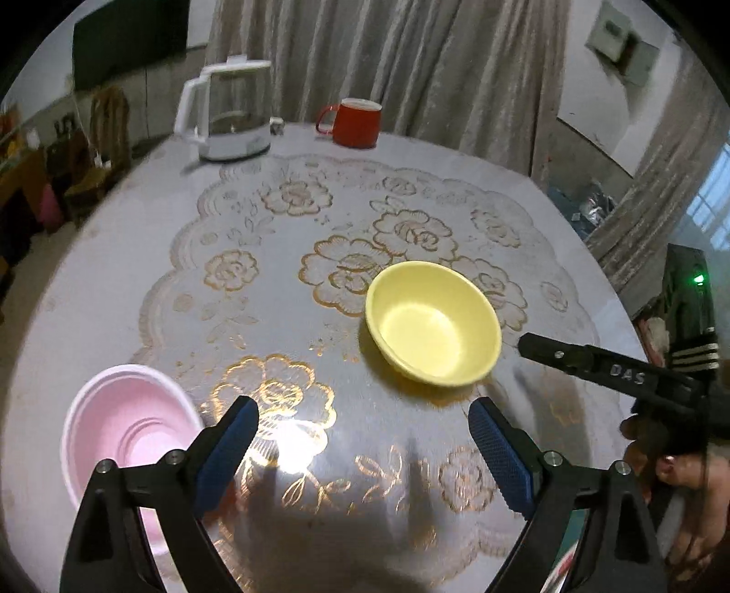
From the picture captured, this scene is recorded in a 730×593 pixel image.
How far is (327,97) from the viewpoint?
120.6 centimetres

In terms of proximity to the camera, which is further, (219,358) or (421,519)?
(219,358)

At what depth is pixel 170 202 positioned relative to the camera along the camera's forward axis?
295 mm

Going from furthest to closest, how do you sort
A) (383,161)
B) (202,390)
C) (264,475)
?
(383,161)
(202,390)
(264,475)

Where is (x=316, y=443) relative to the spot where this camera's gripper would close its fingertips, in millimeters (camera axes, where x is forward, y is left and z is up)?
(51, 32, -52)

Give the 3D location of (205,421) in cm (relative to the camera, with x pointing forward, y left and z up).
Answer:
(17.1, 11.4, -7.4)

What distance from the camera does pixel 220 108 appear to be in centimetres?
113.0

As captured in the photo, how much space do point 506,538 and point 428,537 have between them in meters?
0.073

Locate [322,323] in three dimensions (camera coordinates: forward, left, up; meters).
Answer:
(0.238, 0.034, -0.004)

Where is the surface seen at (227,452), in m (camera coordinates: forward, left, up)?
(0.083, 0.048, -0.047)

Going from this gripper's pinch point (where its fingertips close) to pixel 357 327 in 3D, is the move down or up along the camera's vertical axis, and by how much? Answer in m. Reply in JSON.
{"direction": "up", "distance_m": 0.028}

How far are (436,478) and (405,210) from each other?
0.326 metres

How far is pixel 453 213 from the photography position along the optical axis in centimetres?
39.0

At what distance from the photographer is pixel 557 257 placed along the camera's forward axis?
0.406m

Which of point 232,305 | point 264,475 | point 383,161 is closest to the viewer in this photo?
point 264,475

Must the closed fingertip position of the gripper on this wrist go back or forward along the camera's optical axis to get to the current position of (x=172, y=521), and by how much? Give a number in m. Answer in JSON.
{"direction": "back", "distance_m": 0.087}

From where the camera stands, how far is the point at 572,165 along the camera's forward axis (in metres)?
1.591

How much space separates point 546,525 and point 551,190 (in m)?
2.238

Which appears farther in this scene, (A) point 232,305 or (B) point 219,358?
(A) point 232,305

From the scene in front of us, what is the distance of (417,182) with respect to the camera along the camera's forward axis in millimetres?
426

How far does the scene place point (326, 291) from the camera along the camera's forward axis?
25.9cm

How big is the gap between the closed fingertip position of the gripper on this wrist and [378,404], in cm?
8.3

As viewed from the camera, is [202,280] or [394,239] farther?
[394,239]

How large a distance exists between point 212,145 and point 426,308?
0.408m

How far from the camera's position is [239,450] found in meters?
0.092

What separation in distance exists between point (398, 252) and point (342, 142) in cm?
31.0

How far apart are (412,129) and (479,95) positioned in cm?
49.3
